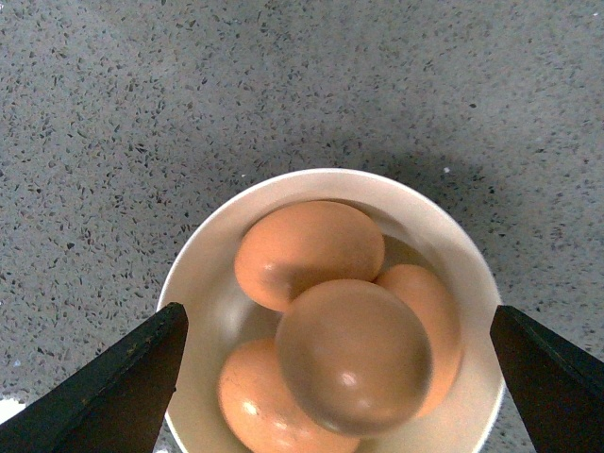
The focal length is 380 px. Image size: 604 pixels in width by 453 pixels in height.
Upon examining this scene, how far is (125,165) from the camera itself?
0.175 meters

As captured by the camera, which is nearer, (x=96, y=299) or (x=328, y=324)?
(x=328, y=324)

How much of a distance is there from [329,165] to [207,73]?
2.91 inches

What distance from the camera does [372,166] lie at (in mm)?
173

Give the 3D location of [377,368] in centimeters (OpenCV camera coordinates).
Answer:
(1.8, 3.2, 8.7)

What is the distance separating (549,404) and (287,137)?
0.138 meters

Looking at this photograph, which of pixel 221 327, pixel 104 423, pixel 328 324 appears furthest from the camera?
pixel 221 327

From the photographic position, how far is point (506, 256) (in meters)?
0.170

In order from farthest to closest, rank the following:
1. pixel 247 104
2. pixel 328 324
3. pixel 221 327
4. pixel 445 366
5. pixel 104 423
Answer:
1. pixel 247 104
2. pixel 221 327
3. pixel 445 366
4. pixel 328 324
5. pixel 104 423

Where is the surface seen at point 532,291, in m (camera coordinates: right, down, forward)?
(0.104, 0.027, 0.169)

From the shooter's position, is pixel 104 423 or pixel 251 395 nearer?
pixel 104 423

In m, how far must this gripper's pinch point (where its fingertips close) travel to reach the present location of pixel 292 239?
0.037

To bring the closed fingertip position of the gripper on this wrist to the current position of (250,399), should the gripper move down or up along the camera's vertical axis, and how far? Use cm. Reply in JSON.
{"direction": "down", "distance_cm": 3.5}

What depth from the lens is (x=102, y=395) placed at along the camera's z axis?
0.217 ft

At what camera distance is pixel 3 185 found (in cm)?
17.4

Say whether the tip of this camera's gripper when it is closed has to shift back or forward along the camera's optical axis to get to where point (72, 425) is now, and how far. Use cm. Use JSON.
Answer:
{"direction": "back", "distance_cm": 4.1}

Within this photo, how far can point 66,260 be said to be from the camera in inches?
6.72

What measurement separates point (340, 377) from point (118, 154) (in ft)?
0.482

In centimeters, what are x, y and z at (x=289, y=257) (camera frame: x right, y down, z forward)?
(-0.5, 0.9, 12.9)

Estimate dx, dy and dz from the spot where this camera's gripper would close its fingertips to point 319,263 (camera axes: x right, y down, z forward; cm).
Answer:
(-0.2, -1.1, 2.7)

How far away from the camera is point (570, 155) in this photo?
175 mm

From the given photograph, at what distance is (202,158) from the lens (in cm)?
17.4

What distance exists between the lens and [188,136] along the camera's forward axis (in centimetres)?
17.6

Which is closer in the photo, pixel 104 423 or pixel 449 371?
pixel 104 423

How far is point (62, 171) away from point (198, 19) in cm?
9.8

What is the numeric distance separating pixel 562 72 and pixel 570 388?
168mm
